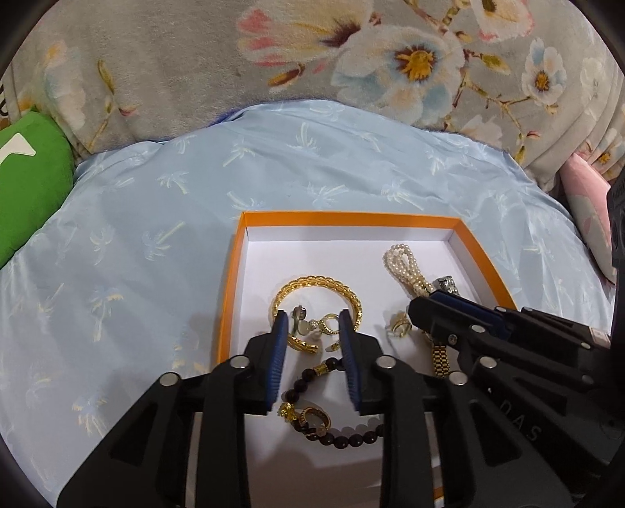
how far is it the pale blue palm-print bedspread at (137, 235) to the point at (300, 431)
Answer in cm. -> approx. 21.4cm
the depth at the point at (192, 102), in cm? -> approx. 28.0cm
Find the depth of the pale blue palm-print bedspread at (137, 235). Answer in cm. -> approx. 18.6cm
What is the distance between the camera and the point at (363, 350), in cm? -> approx. 8.9cm
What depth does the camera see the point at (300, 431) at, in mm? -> approx. 103mm
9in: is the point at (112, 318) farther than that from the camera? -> no
